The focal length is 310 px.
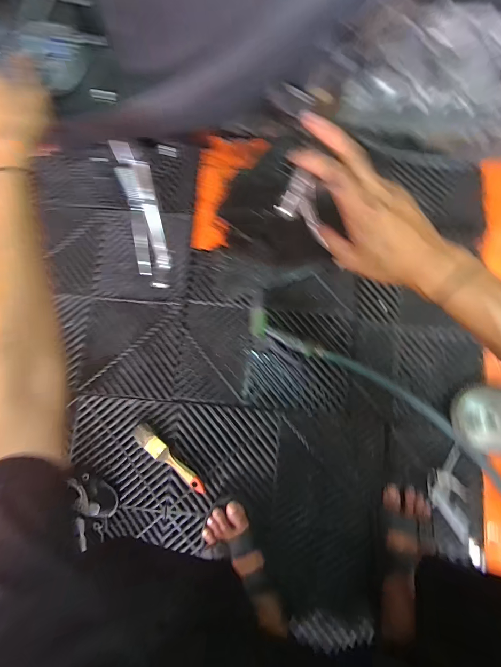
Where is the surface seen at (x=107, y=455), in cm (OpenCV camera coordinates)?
(-28.4, 24.4, 62.4)

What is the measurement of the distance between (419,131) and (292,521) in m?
0.68

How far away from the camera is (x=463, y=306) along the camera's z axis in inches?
10.59

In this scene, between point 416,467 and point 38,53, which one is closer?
point 38,53

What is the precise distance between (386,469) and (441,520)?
12.6 centimetres

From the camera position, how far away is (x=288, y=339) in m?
0.62

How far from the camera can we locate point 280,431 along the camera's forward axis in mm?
613

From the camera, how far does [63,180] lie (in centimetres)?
70.5

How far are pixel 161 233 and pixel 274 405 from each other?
38.6 cm

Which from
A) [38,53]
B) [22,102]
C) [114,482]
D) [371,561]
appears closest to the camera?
[22,102]

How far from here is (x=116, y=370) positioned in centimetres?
64.8

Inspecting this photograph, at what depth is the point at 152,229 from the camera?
55.1 centimetres

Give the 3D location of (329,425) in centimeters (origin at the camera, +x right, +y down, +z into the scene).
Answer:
(15.5, 18.0, 61.6)

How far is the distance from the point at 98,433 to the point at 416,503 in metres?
0.61

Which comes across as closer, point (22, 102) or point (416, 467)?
point (22, 102)

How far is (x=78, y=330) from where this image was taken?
2.195 ft

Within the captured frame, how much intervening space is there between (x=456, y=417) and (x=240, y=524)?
44.5cm

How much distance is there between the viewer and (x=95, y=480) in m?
0.60

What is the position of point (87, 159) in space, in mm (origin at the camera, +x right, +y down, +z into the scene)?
(-374, -399, 721)

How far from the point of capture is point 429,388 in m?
0.63

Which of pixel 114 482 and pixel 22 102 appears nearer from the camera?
pixel 22 102

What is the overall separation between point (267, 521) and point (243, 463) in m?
0.11

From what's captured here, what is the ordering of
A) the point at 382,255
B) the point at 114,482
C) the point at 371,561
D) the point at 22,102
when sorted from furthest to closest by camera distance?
1. the point at 114,482
2. the point at 371,561
3. the point at 22,102
4. the point at 382,255
